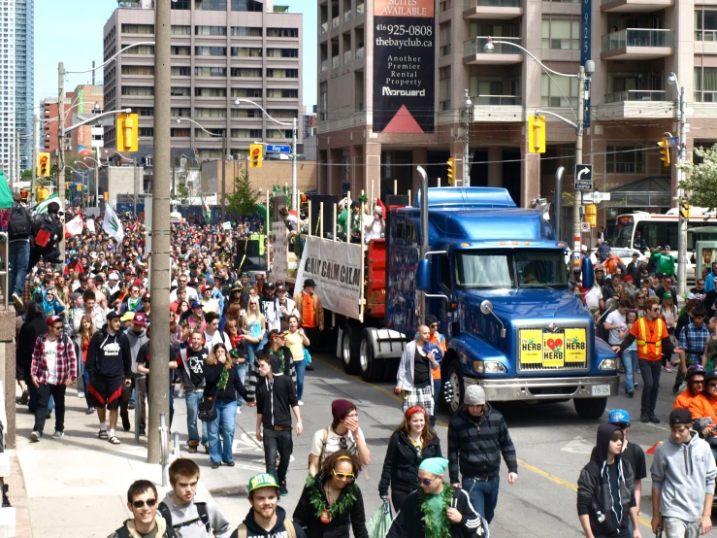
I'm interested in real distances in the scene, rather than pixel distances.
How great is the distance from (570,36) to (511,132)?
688cm

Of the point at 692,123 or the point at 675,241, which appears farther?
the point at 692,123

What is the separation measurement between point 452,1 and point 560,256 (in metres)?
53.8

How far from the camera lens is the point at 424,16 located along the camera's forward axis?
234ft

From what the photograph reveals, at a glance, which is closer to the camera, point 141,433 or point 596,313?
point 141,433

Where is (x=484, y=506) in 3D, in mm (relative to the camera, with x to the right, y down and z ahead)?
(1073, 2019, 9766)

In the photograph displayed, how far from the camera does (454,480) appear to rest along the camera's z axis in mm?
9562

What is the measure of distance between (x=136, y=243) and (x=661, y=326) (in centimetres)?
4028

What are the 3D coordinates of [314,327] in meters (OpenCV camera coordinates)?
(-0.92, 1.24, 24.16)

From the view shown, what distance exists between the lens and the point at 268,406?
12414 millimetres

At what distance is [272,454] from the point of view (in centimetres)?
1238

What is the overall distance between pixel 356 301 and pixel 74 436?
294 inches

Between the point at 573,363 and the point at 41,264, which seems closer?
the point at 573,363

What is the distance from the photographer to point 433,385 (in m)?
15.3

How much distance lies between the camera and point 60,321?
50.8ft

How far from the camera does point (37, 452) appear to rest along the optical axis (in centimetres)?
1472

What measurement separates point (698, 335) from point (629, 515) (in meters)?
10.4

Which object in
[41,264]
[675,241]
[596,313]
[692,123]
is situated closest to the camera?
[596,313]

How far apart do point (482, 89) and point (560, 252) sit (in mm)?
52996

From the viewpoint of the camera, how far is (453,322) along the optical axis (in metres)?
17.9

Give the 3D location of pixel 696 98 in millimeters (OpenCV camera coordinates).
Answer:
(18693, -9427, 63531)

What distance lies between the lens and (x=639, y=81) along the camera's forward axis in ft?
220

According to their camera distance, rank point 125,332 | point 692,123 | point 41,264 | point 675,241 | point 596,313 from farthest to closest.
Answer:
point 692,123, point 675,241, point 41,264, point 596,313, point 125,332
